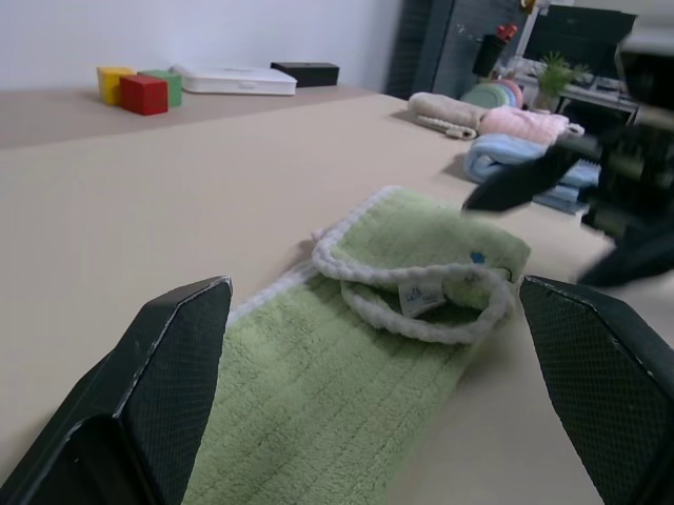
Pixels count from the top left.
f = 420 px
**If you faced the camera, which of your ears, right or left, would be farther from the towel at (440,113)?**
right

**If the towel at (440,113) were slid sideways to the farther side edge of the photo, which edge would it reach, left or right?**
left

